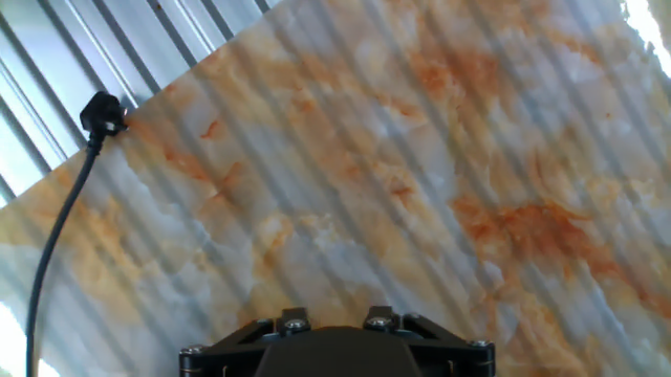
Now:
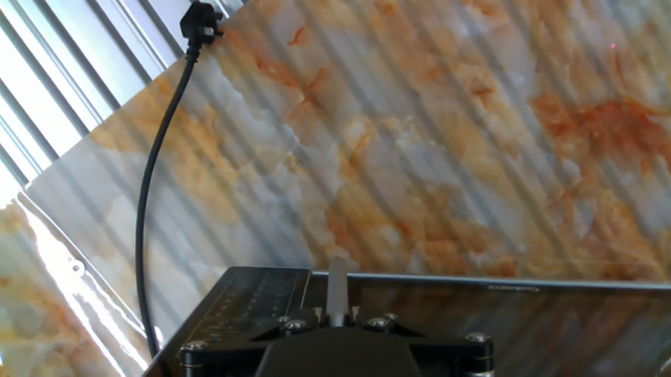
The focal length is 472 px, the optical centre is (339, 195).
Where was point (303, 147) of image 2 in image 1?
[214, 243]
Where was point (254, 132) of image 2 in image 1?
[161, 227]
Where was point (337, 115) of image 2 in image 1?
[251, 211]
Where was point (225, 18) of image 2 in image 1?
[133, 108]
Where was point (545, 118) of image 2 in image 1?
[466, 220]
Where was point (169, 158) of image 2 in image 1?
[66, 254]
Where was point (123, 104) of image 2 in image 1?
[18, 195]
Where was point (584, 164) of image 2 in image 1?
[506, 268]
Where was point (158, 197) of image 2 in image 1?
[53, 296]
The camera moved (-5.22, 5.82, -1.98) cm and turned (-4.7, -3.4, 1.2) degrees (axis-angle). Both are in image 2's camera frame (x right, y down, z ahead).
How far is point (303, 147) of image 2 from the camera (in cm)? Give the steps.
Same point in image 1: (214, 243)
Lens distortion: small
Corrected for the turn = (214, 243) rotated by (4.7, 3.4, -1.2) degrees = (245, 206)
Disparity in y = 206 - 147 = 59 px
Pixels from centre = 206 - 195 = 11 px
Depth = (focal length * move down - pixels from centre * move ahead) / disparity = (472 * 5.82 - 11 * (-1.98)) / 59 = (2747.04 - (-21.78)) / 59 = 2768.82 / 59 = 46.9 cm
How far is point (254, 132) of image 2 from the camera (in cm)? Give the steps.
Same point in image 1: (161, 227)
Lens distortion: small
Corrected for the turn = (161, 227) rotated by (4.7, 3.4, -1.2) degrees = (193, 191)
Disparity in x = 193 - 254 = -61 px
Pixels from centre = 193 - 339 = -146 px
Depth = (focal length * move right - pixels from centre * move ahead) / disparity = (472 * (-5.22) - (-146) * (-1.98)) / (-61) = (-2463.84 - 289.08) / (-61) = -2752.92 / (-61) = 45.1 cm
